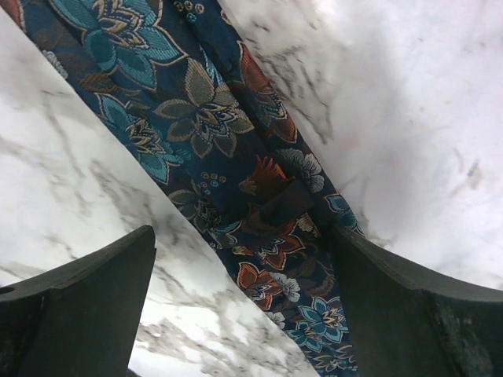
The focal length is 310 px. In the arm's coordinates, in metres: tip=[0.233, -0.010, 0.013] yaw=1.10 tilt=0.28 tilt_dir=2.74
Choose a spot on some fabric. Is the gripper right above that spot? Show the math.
Fabric: pixel (165, 71)
Spot straight below the gripper: (241, 230)
Error right in the picture ≈ -0.022 m
Error up in the picture ≈ 0.076 m
Picture right, in the arm's axes = (cos(yaw), sin(yaw)) = (cos(1.10), sin(1.10)) = (0.454, 0.891)
Picture up, in the arm's axes = (-sin(yaw), cos(yaw)) = (-0.891, 0.454)
Move = error right × picture right + error up × picture up = -0.022 × (0.454, 0.891) + 0.076 × (-0.891, 0.454) = (-0.078, 0.015) m
New position = tip + move = (0.233, -0.010) + (-0.078, 0.015) = (0.155, 0.005) m
Length of the move = √((-0.078)² + 0.015²) = 0.079 m
Lined up (within 0.02 m)? 0.079 ≥ 0.02, so no
